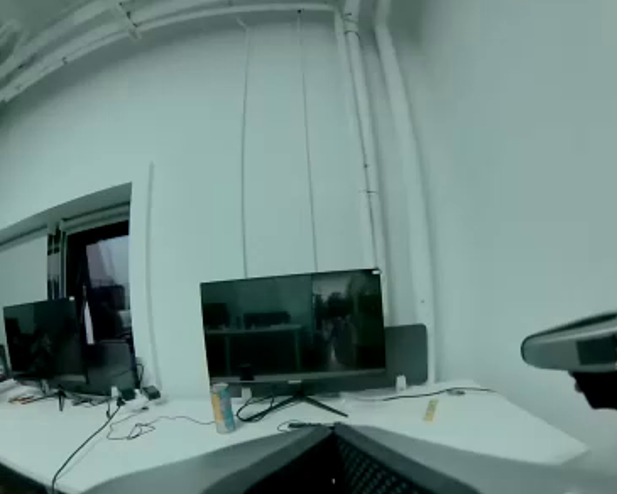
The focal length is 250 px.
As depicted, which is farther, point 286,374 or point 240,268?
point 240,268

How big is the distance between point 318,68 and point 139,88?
1045 millimetres

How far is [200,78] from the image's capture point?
1285 mm

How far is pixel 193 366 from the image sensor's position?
38.94 inches

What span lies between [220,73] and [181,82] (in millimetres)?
230

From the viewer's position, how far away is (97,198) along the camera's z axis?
122.9 centimetres

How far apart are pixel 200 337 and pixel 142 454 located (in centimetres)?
56.0

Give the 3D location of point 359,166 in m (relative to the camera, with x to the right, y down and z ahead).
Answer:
(0.206, -0.337, 1.045)

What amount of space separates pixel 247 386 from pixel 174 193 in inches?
36.51

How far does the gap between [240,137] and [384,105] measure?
70.1cm

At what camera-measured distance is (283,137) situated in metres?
1.177

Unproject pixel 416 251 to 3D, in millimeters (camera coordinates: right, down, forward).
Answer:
(428, 8, 965)

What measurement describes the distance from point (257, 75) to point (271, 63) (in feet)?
0.347

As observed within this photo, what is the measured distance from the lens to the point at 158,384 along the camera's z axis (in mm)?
962

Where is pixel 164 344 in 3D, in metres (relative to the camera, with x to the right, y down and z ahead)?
(-0.658, 0.417, 1.016)

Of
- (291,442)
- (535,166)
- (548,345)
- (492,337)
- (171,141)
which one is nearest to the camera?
(291,442)

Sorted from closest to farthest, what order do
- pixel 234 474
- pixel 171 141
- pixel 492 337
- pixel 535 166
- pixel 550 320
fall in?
pixel 234 474
pixel 550 320
pixel 535 166
pixel 492 337
pixel 171 141

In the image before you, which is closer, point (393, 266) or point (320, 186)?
point (393, 266)

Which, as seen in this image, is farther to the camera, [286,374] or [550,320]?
[286,374]

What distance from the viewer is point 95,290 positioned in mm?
1328

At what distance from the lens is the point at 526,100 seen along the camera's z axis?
1.907 feet

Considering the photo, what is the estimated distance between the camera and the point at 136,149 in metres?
1.220

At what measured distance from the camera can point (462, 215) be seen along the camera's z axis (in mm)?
1015
